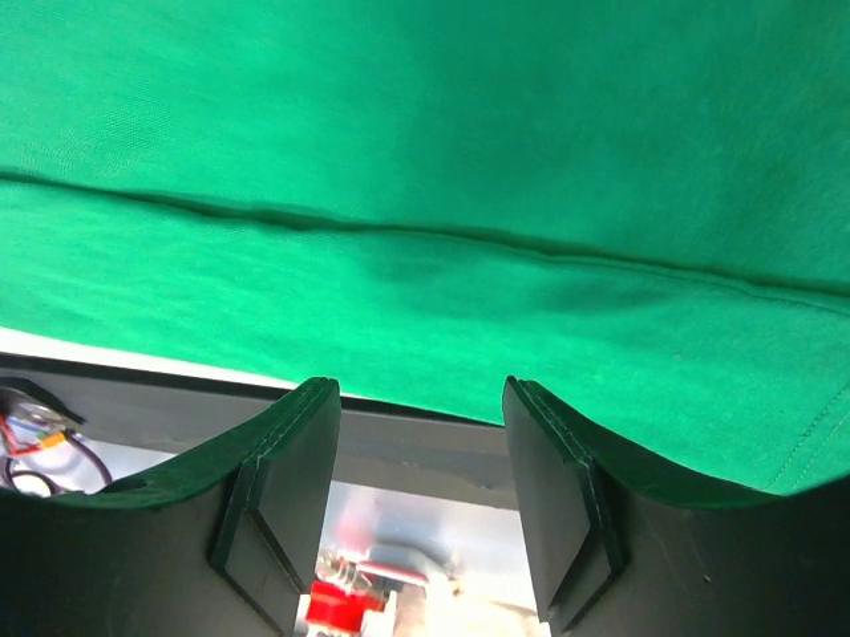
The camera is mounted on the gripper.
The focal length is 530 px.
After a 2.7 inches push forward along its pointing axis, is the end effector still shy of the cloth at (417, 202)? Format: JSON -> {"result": false}
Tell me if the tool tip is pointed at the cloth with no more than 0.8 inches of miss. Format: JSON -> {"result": false}
